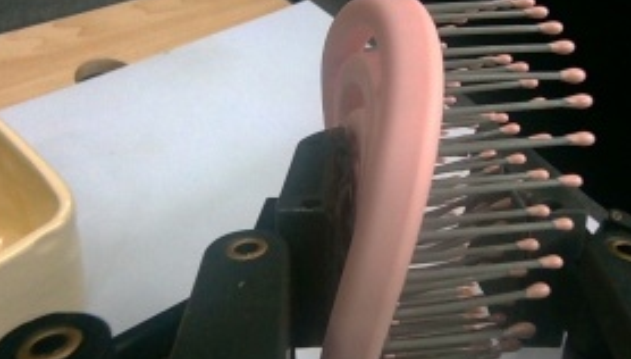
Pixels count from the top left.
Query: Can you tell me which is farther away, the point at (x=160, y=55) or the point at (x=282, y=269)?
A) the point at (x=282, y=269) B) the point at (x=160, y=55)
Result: B) the point at (x=160, y=55)
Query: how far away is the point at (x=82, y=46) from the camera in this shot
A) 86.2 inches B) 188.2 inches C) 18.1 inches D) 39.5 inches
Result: C) 18.1 inches
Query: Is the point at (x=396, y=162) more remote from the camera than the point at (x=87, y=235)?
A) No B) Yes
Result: A) No
